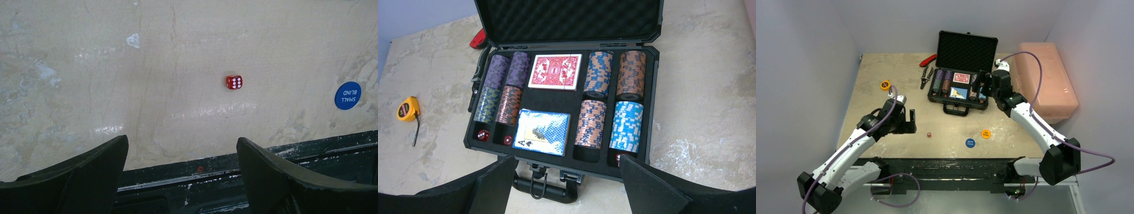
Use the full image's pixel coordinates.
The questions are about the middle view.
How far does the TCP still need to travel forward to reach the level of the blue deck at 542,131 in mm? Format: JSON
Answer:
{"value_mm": 122}
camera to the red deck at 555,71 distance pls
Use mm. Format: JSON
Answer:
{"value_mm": 337}
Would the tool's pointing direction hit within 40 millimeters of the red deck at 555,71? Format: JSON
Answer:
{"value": false}
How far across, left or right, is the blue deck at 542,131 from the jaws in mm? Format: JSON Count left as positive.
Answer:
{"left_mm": 41}
